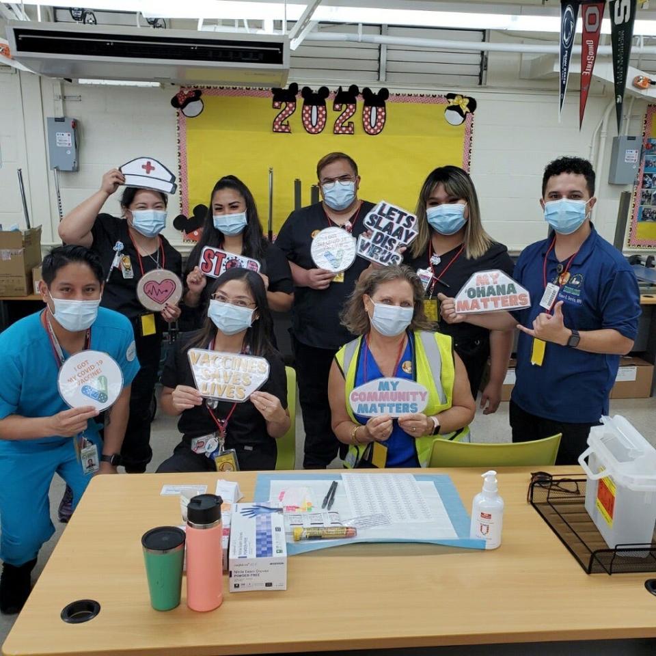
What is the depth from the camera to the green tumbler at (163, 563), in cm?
126.2
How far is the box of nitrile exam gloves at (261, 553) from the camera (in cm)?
134.8
